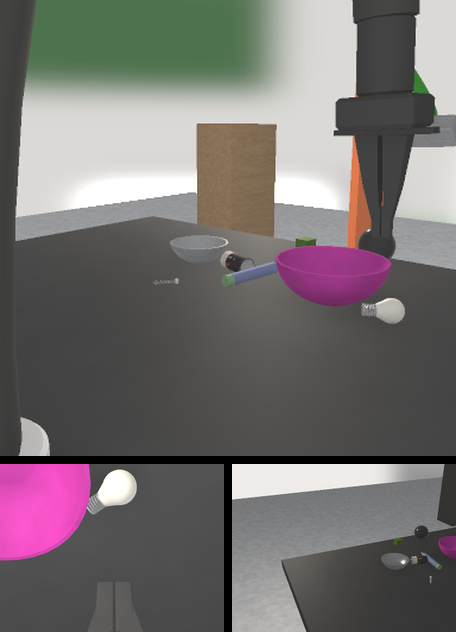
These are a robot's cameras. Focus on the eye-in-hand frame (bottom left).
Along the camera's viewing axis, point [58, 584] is 29.2 cm out.
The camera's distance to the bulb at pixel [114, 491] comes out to 18.4 cm.
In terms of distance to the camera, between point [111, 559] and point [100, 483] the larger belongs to point [111, 559].
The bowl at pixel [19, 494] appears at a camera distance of 20.6 cm.
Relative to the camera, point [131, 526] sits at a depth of 23.9 cm.
